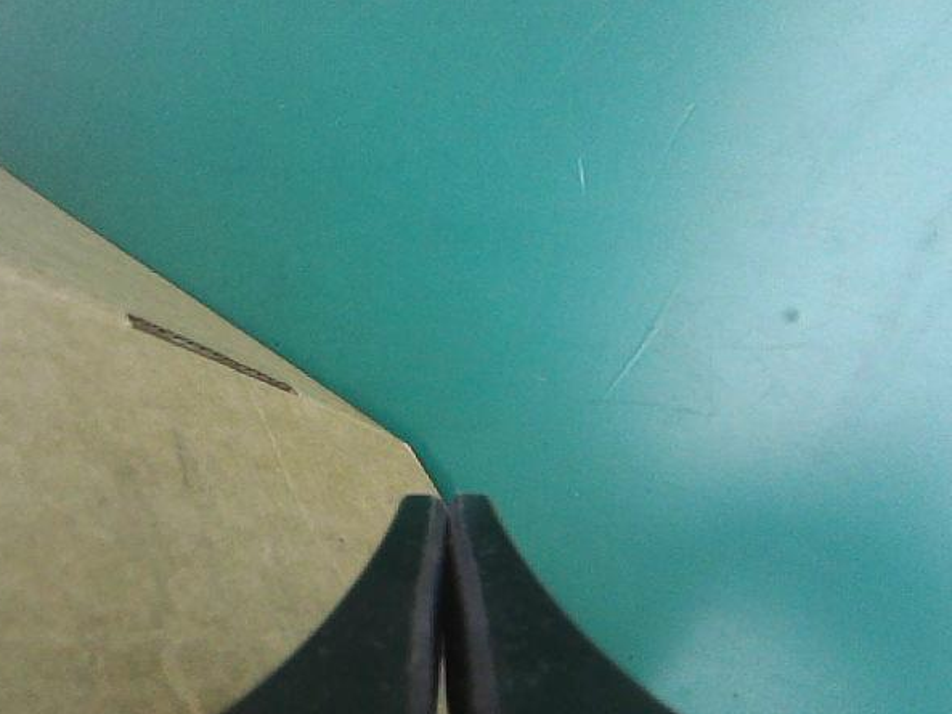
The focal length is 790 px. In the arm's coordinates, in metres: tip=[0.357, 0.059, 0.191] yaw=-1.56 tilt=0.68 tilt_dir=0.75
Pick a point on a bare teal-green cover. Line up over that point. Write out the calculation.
Bare teal-green cover: at (694, 236)
Going straight down, the gripper lands at: (639, 505)
Error right in the picture ≈ 0.016 m
Error up in the picture ≈ 0.077 m
Picture right, in the arm's axes = (cos(yaw), sin(yaw)) = (cos(-1.56), sin(-1.56)) = (0.011, -1.000)
Picture up, in the arm's axes = (-sin(yaw), cos(yaw)) = (1.000, 0.011)
Move = error right × picture right + error up × picture up = 0.016 × (0.011, -1.000) + 0.077 × (1.000, 0.011) = (0.077, -0.015) m
Goal = tip + move = (0.357, 0.059) + (0.077, -0.015) = (0.434, 0.044) m
Length of the move = √(0.077² + (-0.015)²) = 0.078 m
Lined up before the move (within 0.02 m)? 0.078 ≥ 0.02, so no
